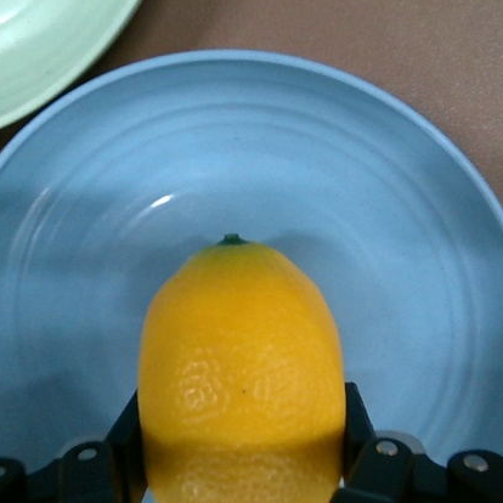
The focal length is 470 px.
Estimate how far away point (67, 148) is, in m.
0.150
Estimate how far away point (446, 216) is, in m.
0.146
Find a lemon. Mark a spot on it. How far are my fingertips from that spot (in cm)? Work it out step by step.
Where the fingertips would meet: pixel (247, 403), depth ≈ 16.4 cm
Lemon: pixel (242, 401), depth ≈ 11.4 cm
Ahead = object depth - fingertip depth = 11.4 - 16.4 = -5.0 cm
Right of the fingertips ≈ 0.2 cm
Down from the fingertips ≈ -1.9 cm
Total distance = √(ahead² + right² + down²) = √((-5.0)² + 0.2² + (-1.9)²) = 5.4 cm
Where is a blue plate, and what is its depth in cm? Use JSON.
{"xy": [174, 152], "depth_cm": 15.6}
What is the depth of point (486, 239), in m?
0.142
